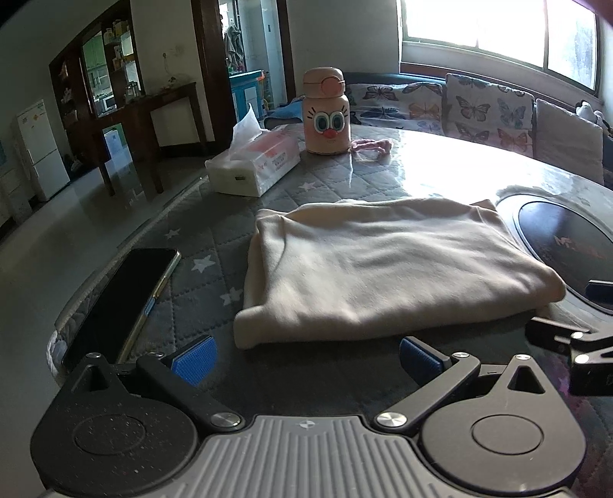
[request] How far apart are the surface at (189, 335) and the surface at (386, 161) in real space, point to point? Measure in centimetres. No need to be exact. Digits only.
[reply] 40
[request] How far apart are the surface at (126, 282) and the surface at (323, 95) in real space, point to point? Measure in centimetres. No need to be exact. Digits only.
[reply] 39
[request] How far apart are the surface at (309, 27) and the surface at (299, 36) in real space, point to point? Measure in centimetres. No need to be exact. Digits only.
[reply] 11
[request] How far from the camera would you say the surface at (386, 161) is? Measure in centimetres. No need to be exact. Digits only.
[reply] 44
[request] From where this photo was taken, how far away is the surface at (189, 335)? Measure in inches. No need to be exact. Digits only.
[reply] 8
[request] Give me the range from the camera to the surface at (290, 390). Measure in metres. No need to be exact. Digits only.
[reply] 0.18
